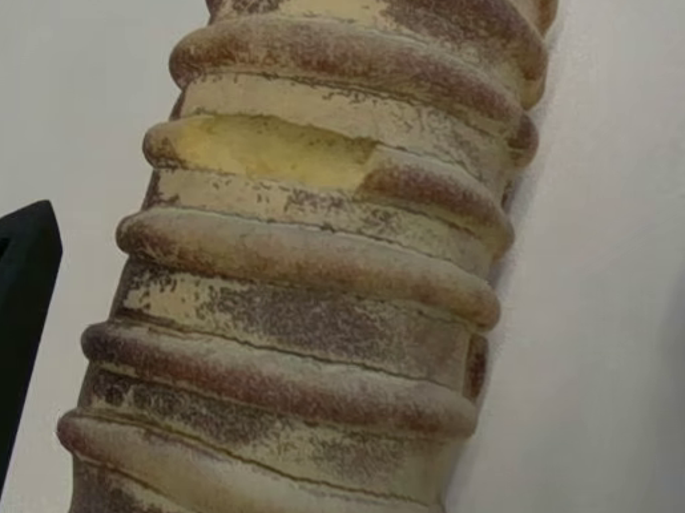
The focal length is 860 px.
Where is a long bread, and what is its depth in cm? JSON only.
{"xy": [317, 305], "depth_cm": 12.7}
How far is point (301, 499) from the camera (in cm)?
12.1
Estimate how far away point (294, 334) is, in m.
0.127
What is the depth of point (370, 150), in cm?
13.4
